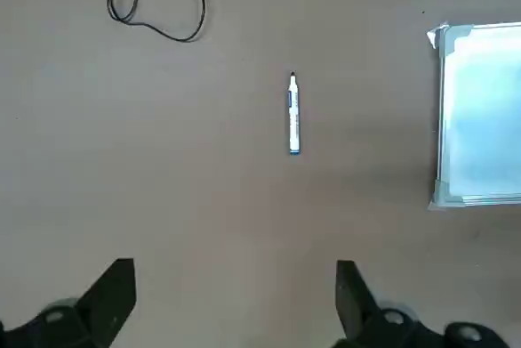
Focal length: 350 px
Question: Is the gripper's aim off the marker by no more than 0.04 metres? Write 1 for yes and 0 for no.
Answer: 0

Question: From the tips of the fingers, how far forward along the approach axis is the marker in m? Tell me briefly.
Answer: Close to 0.43 metres.

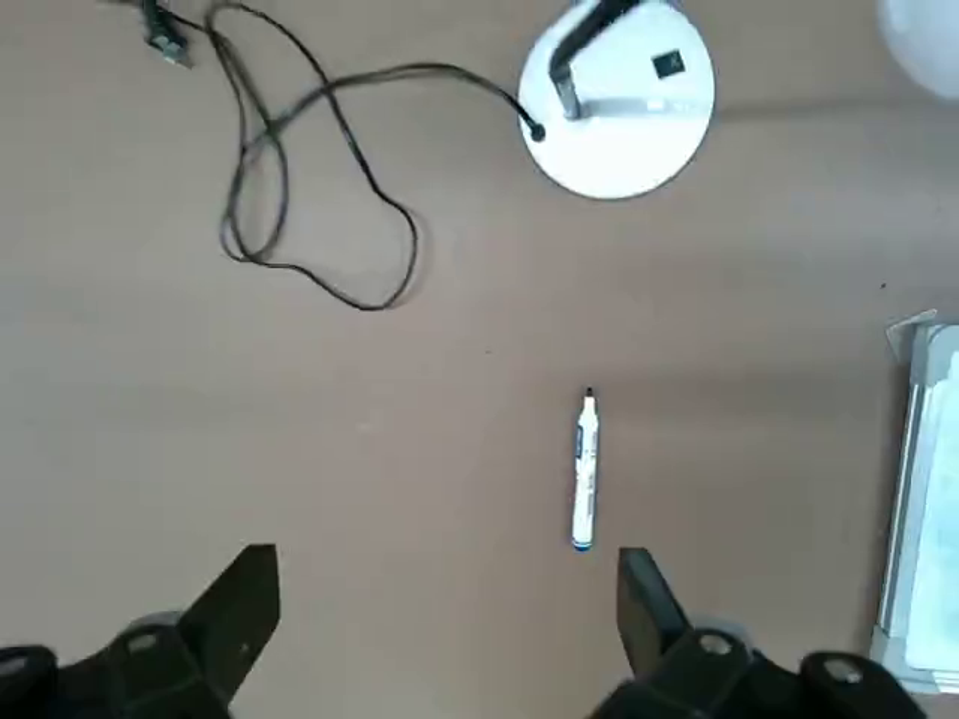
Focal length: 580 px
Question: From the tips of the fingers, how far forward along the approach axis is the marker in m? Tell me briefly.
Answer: Close to 0.31 metres.

